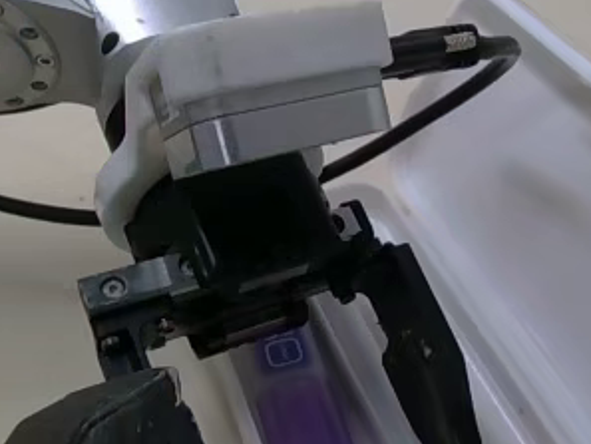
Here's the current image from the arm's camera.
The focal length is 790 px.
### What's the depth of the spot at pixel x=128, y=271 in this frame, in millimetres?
206 millimetres

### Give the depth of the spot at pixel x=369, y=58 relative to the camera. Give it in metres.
0.161 metres

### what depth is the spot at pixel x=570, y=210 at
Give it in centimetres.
25.8 centimetres

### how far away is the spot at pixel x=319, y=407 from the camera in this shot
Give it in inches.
9.9 inches

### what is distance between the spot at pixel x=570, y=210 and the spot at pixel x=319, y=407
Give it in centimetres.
10.7 centimetres

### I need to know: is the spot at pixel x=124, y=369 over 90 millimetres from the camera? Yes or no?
yes

